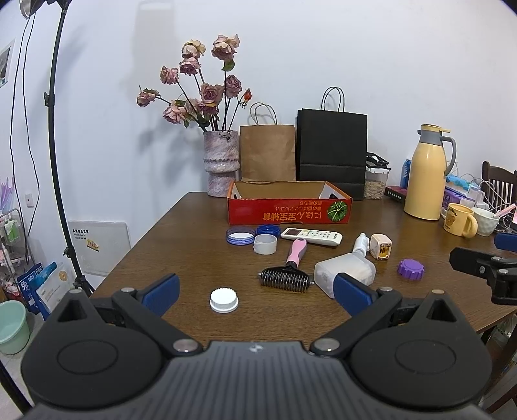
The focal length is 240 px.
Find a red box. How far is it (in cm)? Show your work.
Location: (277, 202)
Edges: (227, 203), (351, 203)
Span in pixels = 351 - 227 = 124 px
True span: about 32.2 cm
Depth = focal length * true span / span in pixels = 240 * 32.2 / 124 = 62.3 cm
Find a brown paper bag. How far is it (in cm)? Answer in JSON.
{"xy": [268, 158], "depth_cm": 85.5}
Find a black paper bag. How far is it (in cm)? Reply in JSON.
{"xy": [331, 139], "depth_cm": 79.0}
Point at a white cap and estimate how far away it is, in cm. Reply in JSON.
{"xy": [223, 299], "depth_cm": 31.8}
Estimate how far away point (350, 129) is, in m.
0.774
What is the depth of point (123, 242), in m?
1.049
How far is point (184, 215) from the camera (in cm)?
67.4
